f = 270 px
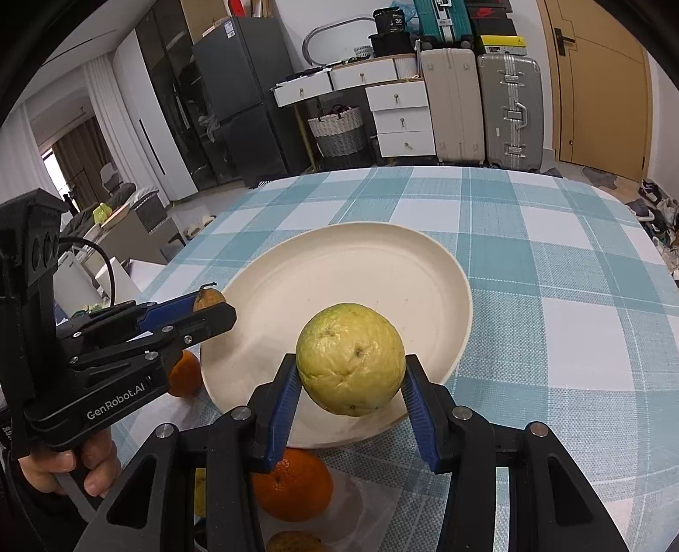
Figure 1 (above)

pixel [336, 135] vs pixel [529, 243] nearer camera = pixel [529, 243]
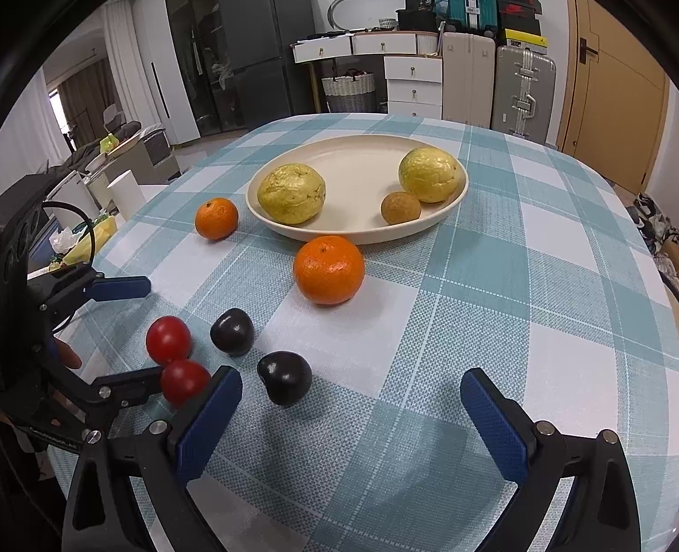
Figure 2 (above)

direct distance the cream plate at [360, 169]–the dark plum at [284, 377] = 244 millimeters
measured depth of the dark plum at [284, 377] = 118 millimeters
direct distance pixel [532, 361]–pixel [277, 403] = 147 millimeters
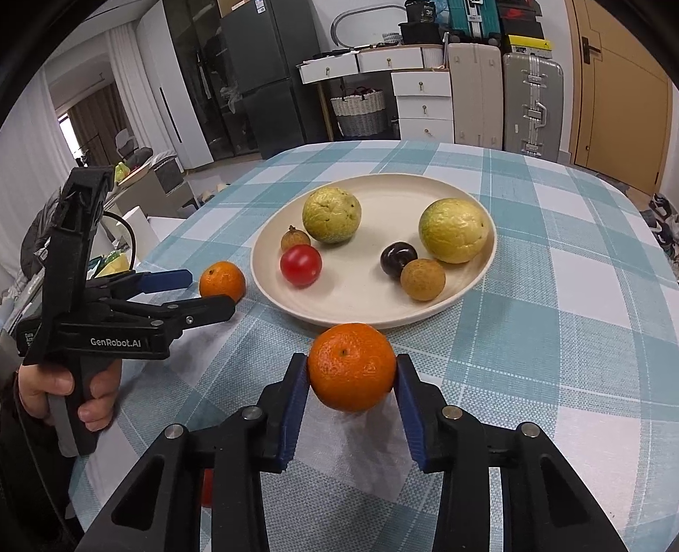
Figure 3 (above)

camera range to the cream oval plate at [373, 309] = 188 millimeters
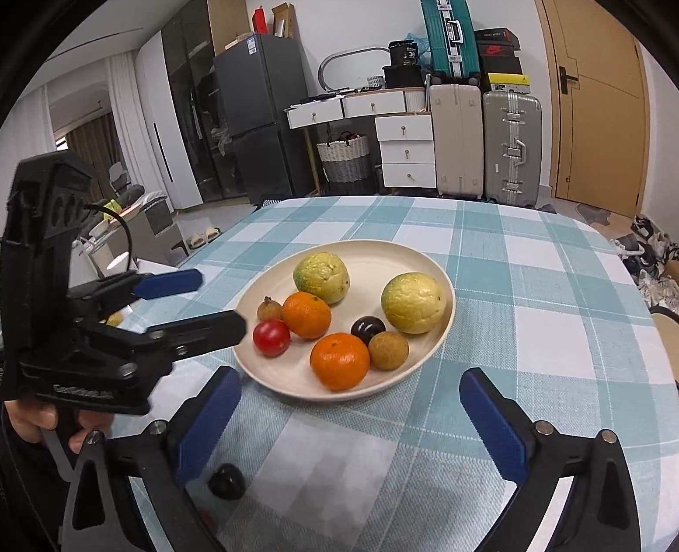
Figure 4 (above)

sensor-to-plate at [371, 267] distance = 310 millimeters
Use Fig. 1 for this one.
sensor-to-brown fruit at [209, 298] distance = 158 millimeters
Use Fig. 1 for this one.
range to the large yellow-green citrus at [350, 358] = 93 millimeters
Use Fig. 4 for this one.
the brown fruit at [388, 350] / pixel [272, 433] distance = 108 millimeters
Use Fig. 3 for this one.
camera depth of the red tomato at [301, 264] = 204 millimeters
